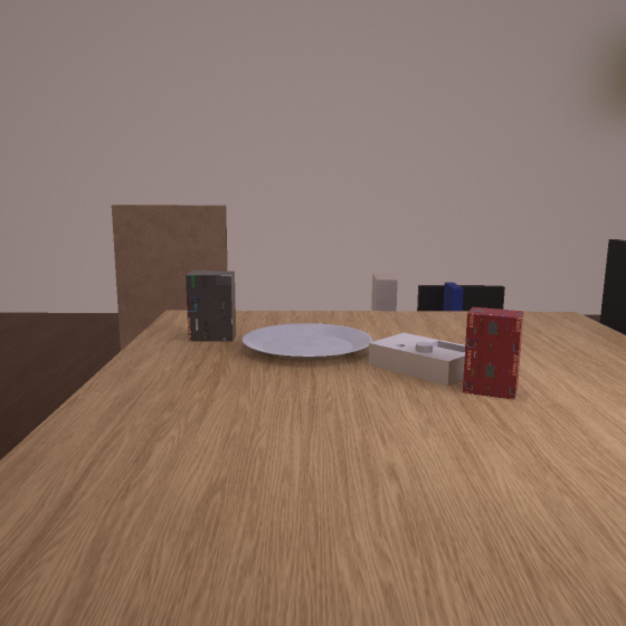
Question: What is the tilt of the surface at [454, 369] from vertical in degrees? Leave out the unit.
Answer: 0

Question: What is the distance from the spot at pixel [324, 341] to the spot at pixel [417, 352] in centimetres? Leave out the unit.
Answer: 23.7

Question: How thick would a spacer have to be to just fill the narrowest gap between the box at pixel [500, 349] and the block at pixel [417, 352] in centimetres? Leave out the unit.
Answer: 1.4

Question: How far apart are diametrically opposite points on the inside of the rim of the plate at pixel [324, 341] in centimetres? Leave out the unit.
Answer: 22.7

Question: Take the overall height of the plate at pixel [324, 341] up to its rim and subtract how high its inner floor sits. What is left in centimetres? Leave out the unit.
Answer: 1.4

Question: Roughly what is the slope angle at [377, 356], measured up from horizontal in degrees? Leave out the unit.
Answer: 90

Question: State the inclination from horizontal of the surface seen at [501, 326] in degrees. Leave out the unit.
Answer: 90

